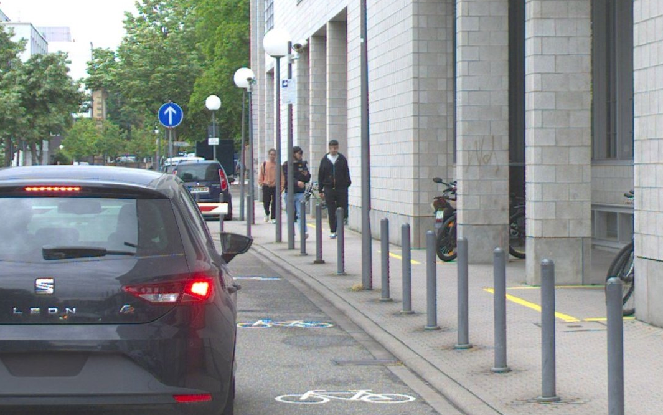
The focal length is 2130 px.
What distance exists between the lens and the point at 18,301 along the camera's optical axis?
9525 millimetres

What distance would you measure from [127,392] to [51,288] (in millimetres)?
574

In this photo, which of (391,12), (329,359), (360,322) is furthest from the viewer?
(391,12)

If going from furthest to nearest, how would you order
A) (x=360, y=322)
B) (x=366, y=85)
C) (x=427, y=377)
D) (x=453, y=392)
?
(x=366, y=85), (x=360, y=322), (x=427, y=377), (x=453, y=392)

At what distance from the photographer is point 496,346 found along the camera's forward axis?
54.6 feet

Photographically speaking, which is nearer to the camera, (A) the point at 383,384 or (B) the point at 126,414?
(B) the point at 126,414

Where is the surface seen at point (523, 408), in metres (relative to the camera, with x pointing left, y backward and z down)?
(-1.15, -12.70, 1.19)

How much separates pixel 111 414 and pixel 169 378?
30cm

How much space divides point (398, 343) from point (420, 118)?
18.3 meters

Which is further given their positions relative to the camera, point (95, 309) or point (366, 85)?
point (366, 85)

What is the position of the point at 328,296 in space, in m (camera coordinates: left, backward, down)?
(0.03, -23.44, 0.97)

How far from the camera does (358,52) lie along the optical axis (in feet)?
165

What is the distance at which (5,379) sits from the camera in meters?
9.48

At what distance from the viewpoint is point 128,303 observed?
31.4 ft

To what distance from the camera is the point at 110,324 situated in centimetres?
953

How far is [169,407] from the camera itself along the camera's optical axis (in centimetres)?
957

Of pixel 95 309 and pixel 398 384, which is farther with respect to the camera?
pixel 398 384

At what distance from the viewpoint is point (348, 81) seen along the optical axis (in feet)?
165

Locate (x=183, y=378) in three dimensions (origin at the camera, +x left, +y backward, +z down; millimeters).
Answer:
(658, -9491, 756)

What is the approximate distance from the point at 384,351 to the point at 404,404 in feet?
11.8

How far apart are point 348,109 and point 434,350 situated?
33.9 metres

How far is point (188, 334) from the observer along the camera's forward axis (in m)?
9.74

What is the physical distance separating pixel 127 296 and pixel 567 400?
154 inches
